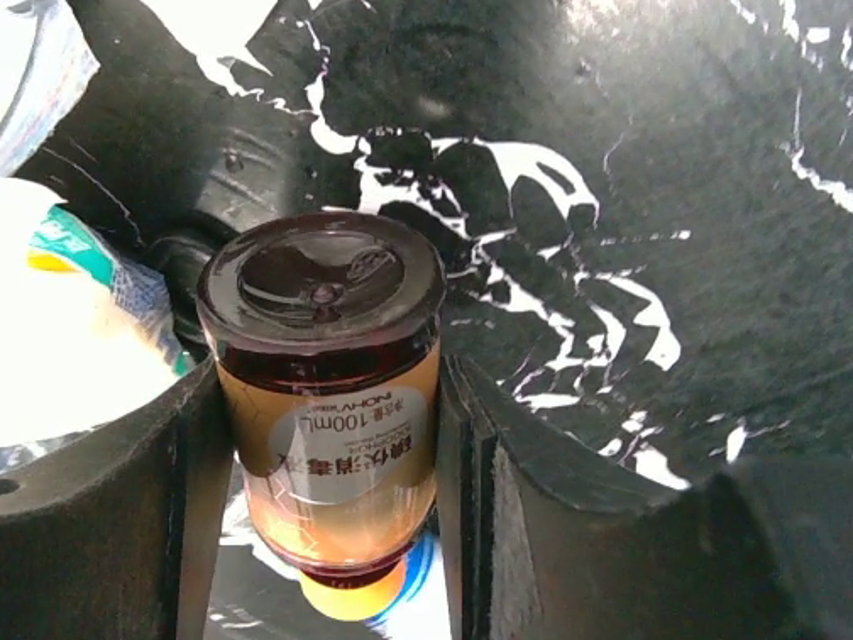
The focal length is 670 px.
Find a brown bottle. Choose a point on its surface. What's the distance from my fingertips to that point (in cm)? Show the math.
Where the fingertips would meet: at (337, 365), depth ≈ 14.9 cm
Brown bottle: at (317, 302), depth ≈ 11.8 cm
Forward = object depth - fingertip depth = 11.8 - 14.9 = -3.1 cm
Right of the fingertips ≈ -0.2 cm
Down from the fingertips ≈ -1.5 cm
Distance = √(forward² + right² + down²) = √((-3.1)² + (-0.2)² + (-1.5)²) = 3.4 cm
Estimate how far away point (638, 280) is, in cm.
15.6
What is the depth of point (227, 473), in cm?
12.7
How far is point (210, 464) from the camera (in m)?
0.111
